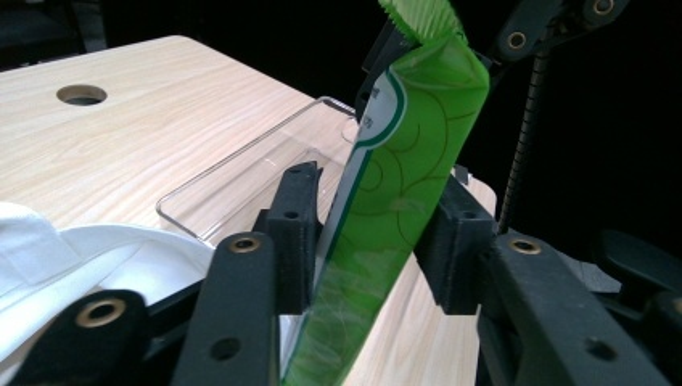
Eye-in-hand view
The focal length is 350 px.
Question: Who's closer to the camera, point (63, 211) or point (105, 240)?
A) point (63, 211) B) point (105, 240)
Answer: B) point (105, 240)

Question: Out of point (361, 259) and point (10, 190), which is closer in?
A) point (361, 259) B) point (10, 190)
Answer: A) point (361, 259)

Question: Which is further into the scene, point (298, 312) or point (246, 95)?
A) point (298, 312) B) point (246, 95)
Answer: B) point (246, 95)

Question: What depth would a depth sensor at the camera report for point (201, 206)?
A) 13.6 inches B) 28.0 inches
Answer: A) 13.6 inches

